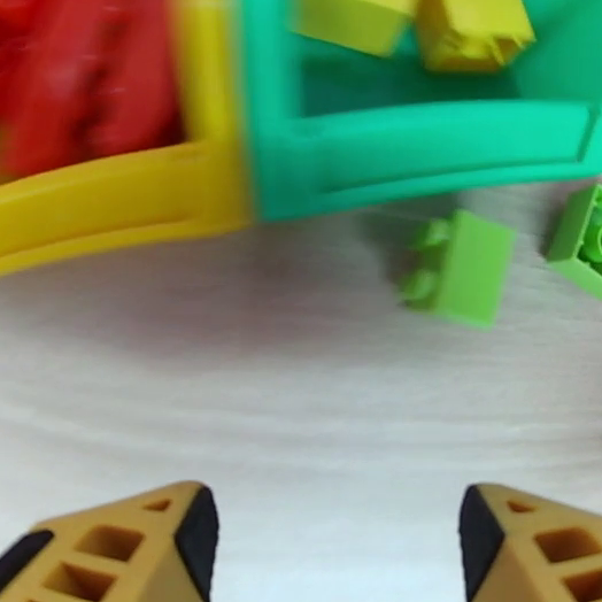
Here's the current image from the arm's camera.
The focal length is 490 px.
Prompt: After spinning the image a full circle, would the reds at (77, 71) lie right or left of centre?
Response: Left

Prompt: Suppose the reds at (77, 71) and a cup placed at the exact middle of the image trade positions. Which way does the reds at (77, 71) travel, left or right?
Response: Right

